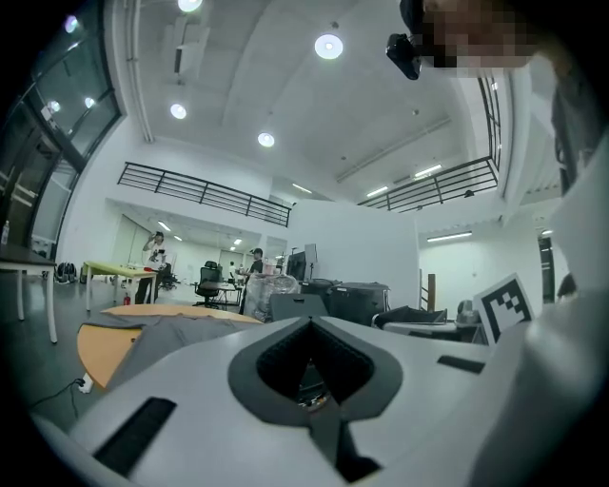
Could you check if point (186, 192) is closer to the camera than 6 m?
yep
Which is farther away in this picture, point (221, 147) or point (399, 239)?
Ranking point (221, 147) and point (399, 239) by depth, the farther comes out as point (221, 147).
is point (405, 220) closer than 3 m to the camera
yep
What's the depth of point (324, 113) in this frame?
The camera sees point (324, 113) at a depth of 3.73 m.
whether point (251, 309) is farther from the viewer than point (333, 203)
nope
